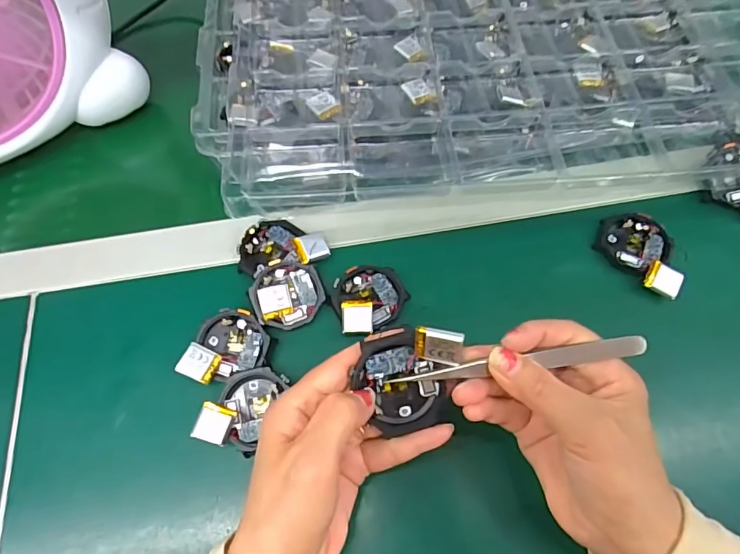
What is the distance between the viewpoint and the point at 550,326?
0.789ft

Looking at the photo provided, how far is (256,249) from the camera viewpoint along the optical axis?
369mm

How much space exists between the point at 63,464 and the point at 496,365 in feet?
0.918

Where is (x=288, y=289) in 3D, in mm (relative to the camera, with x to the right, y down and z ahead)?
(-59, 9, 345)

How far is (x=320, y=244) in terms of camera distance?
35.7cm

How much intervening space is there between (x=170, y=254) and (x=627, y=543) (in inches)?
13.22

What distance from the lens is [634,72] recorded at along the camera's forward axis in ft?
1.264

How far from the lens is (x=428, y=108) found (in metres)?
0.375

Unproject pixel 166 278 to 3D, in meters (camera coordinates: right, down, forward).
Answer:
(-0.154, 0.001, 0.363)

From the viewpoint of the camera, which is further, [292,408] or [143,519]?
[143,519]

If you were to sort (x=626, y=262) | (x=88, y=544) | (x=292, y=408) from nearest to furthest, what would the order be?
(x=292, y=408), (x=88, y=544), (x=626, y=262)

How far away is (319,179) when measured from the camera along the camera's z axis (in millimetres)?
383

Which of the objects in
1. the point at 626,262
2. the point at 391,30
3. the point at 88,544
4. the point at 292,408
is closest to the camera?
the point at 292,408

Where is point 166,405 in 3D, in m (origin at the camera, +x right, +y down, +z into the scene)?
(-0.135, 0.085, 0.318)

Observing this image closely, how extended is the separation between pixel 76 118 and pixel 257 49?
0.554 ft

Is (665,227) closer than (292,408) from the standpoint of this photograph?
No

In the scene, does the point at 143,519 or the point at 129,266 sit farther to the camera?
the point at 129,266

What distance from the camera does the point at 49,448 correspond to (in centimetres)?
31.4

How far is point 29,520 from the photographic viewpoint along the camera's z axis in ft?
0.972

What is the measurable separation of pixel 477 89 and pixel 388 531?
1.075 ft

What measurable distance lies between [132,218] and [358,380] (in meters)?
0.362

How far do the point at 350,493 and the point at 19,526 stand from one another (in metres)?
0.212

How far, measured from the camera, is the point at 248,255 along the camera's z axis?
362 mm
